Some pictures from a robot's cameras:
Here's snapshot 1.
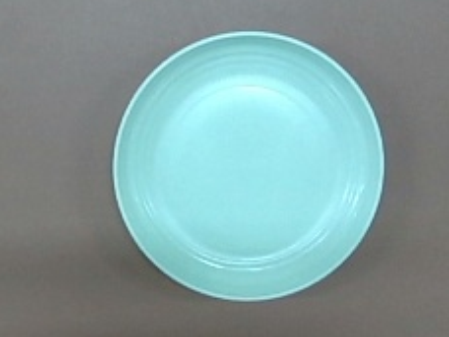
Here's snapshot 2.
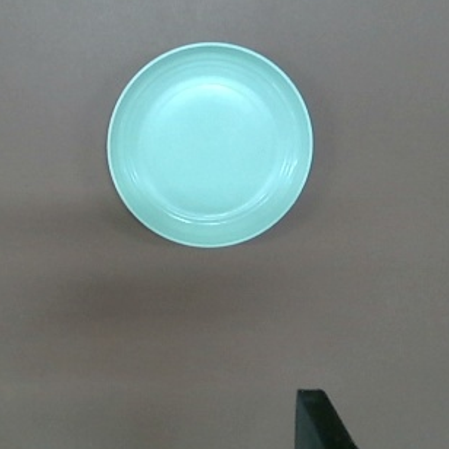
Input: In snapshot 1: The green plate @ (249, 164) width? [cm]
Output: 19.8 cm
